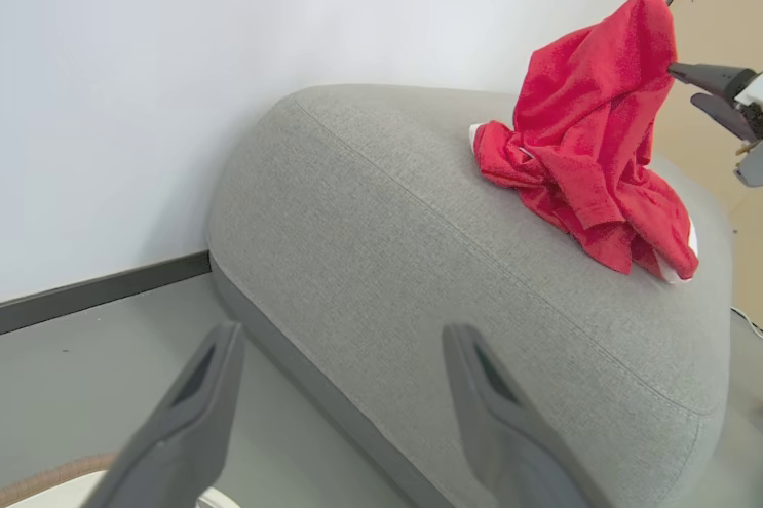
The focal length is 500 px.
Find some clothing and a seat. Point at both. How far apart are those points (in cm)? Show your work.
Clothing: pixel (589, 148), depth: about 43.2 cm
Seat: pixel (415, 250), depth: about 45.3 cm
Offset in the image plane: about 17.4 cm
Depth offset = 45.3 - 43.2 = 2.1 cm
Total distance = sqrt(offset in the image plane^2 + depth offset^2) = sqrt(17.4^2 + 2.1^2) = 17.5 cm
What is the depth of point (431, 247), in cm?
44.7
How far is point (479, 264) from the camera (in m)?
0.432
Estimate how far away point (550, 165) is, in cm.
44.1
